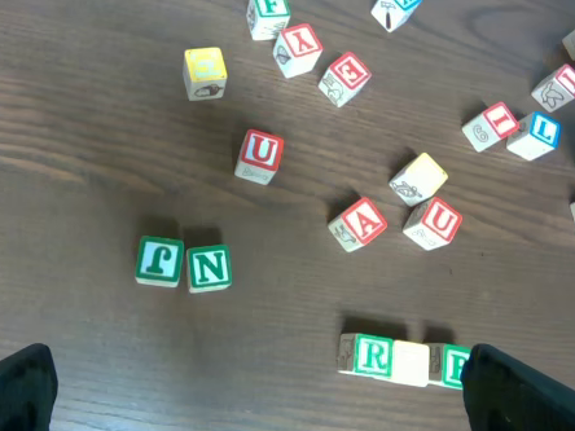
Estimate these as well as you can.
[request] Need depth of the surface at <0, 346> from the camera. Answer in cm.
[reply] Roughly 27.0 centimeters
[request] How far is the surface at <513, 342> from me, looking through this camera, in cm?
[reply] Roughly 38.1 centimeters
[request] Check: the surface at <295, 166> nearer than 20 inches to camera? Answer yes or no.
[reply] Yes
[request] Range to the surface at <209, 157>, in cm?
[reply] Roughly 35.0 centimeters
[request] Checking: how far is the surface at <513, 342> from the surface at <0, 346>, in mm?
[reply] Roughly 409 millimeters
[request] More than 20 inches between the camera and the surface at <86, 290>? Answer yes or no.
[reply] No
